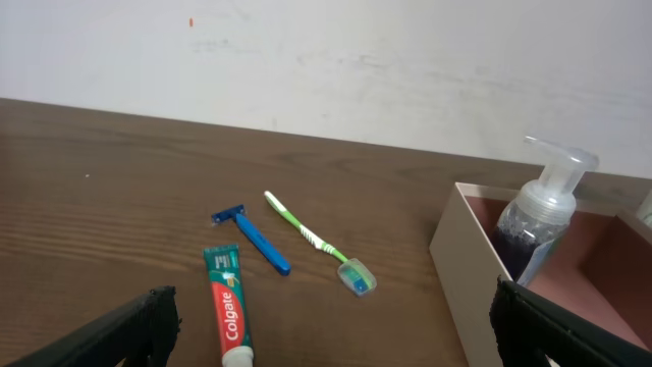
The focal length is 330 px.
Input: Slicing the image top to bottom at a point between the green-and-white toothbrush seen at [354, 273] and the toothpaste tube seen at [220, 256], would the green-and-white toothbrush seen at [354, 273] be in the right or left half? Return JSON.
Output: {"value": "right"}
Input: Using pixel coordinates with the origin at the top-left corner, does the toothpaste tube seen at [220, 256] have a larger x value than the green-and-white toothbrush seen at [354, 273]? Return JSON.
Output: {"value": "no"}
